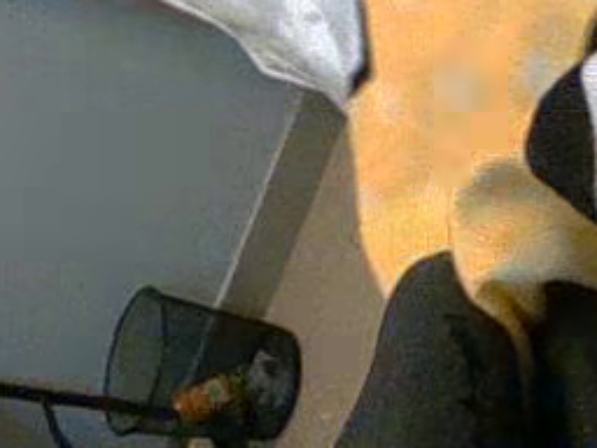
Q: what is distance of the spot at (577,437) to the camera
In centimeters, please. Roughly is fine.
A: 7 cm.
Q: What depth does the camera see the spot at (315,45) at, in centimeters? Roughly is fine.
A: 51 cm.
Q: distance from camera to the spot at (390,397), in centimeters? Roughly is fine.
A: 7 cm.
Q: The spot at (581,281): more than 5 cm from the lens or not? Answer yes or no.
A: Yes.
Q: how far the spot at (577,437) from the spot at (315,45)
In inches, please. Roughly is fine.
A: 18 in.
